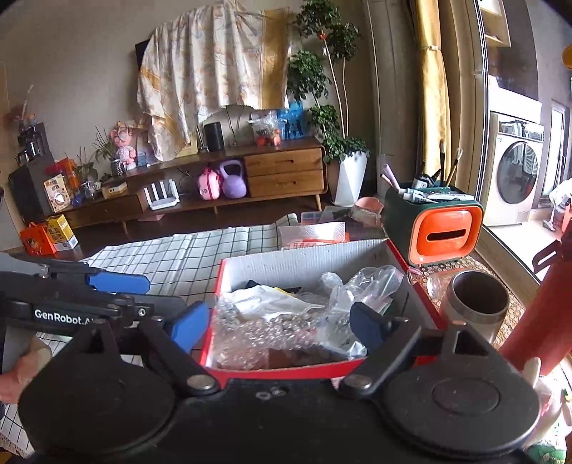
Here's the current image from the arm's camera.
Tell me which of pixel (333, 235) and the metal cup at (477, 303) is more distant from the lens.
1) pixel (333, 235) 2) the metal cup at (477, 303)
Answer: 1)
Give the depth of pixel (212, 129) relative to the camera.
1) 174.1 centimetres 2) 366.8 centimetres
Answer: 1)
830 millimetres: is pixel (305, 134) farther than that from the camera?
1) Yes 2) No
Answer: 1)
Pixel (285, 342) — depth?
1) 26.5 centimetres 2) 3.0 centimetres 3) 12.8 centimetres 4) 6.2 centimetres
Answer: 1)
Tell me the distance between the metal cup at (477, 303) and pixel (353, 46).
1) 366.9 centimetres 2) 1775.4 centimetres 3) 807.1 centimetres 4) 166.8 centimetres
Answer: 4)
